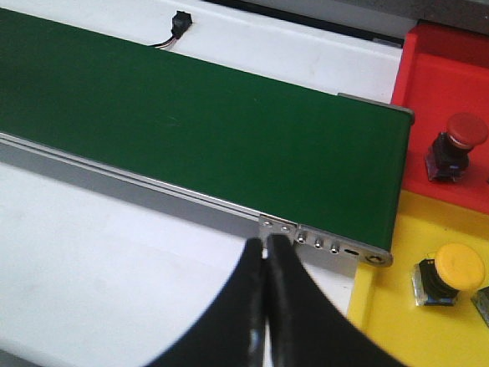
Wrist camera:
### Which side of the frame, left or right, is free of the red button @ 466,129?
left

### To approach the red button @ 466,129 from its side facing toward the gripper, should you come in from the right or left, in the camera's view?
left

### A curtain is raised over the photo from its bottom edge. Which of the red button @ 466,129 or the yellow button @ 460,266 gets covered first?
the yellow button

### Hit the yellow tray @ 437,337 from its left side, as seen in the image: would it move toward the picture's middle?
no

